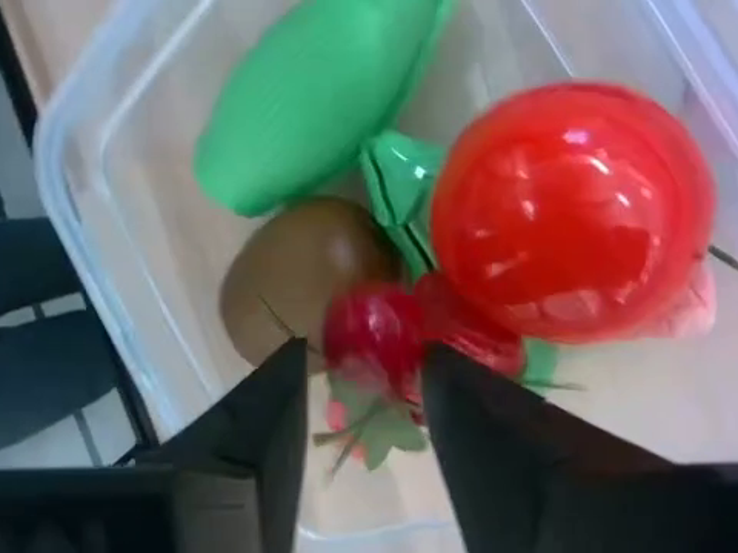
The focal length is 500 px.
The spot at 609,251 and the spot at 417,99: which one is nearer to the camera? The nearer one is the spot at 609,251.
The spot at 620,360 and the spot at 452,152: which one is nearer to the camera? The nearer one is the spot at 452,152.
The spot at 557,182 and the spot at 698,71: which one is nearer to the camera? The nearer one is the spot at 557,182.
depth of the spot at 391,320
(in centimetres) 10.5 centimetres.
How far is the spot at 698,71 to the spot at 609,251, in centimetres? Around 7.6 centimetres, point to point.
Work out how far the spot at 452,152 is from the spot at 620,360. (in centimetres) Best guess: 9.5 centimetres.
